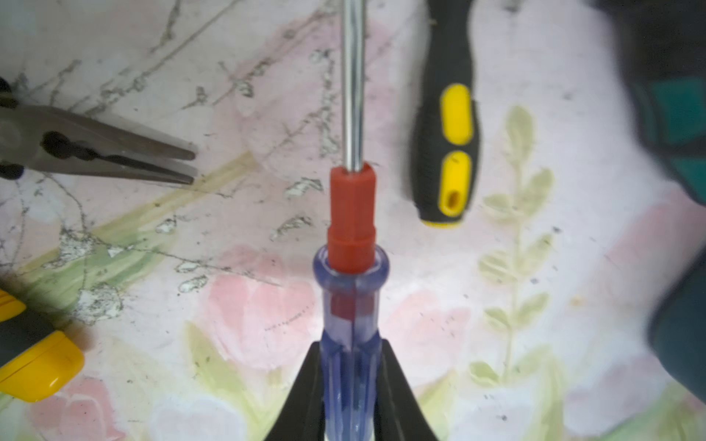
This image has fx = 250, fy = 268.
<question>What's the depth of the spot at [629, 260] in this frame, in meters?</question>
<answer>The camera is 0.140 meters from the spot at [629, 260].</answer>
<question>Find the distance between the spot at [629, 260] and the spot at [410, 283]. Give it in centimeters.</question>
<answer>Approximately 12.6 centimeters.</answer>
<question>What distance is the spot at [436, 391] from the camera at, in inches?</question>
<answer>About 6.3 inches from the camera.</answer>
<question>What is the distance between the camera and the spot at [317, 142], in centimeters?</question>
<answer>11.0 centimeters, roughly.</answer>
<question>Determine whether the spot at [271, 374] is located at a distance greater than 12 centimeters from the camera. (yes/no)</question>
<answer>Yes.</answer>
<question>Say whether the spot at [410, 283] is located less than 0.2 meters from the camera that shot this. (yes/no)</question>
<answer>Yes.</answer>
